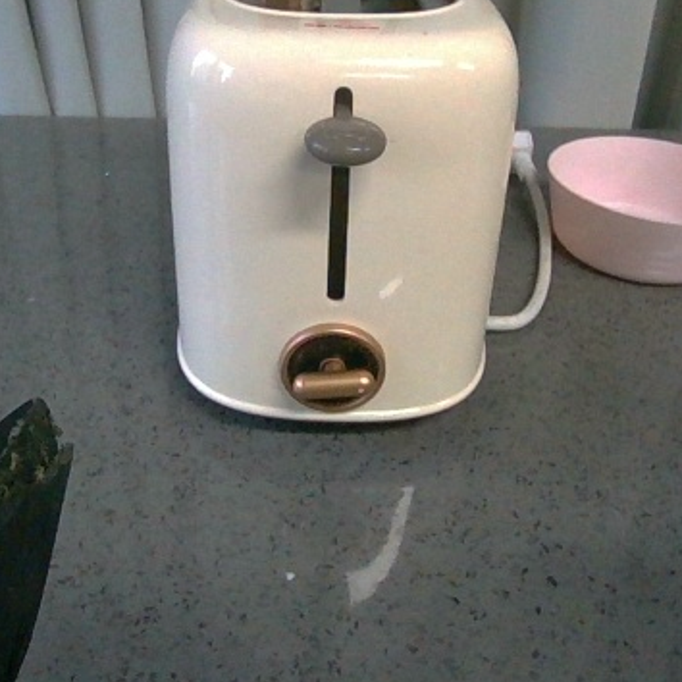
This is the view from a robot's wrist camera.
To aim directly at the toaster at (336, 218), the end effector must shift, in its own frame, down.
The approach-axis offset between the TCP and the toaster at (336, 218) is 14.8 centimeters.
